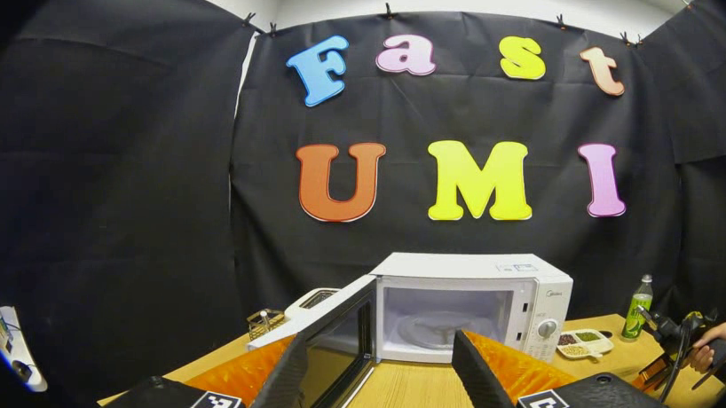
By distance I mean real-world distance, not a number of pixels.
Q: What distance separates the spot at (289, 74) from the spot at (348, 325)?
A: 1046 mm
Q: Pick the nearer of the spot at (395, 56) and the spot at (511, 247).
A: The spot at (511, 247)
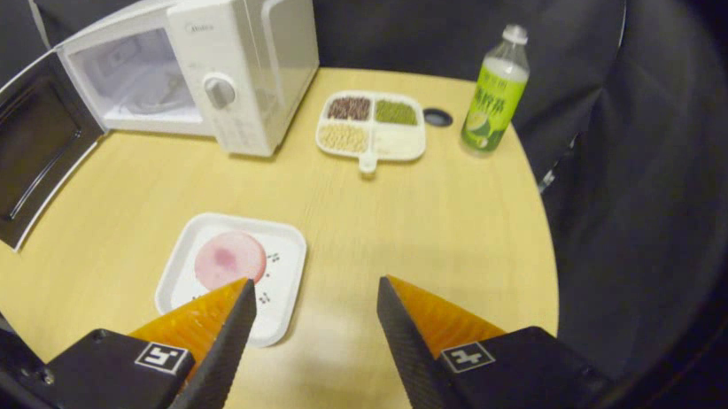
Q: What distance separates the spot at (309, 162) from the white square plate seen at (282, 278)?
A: 184 mm
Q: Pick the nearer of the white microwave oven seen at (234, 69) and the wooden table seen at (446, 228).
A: The white microwave oven
